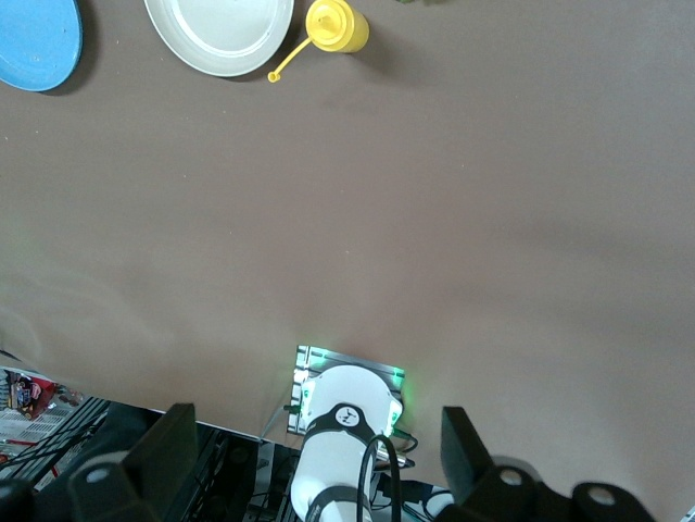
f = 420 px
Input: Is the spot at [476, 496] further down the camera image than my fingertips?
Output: Yes.
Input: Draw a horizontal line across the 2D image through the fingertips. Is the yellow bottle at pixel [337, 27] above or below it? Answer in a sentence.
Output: In the 2D image, the yellow bottle at pixel [337, 27] is above the fingertips.
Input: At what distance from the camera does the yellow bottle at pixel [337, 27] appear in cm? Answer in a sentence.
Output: From the viewpoint of this photo, the yellow bottle at pixel [337, 27] is 39.1 cm away.
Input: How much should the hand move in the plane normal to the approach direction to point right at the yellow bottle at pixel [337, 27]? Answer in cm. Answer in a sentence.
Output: Aligning the claw with the yellow bottle at pixel [337, 27] in the gripper's frame takes 0.1 cm to the right and 25.2 cm up.
